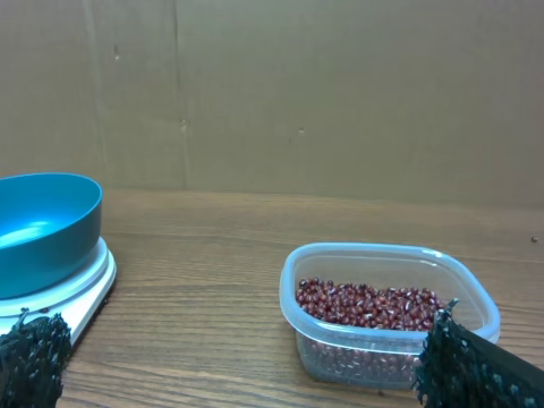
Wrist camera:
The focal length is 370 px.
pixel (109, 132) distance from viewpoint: 606 millimeters
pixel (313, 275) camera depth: 350 millimeters
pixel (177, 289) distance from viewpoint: 395 millimeters
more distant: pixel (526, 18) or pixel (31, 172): pixel (31, 172)
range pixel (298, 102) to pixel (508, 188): 365 millimeters
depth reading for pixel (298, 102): 571 millimeters
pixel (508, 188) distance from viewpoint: 610 millimeters
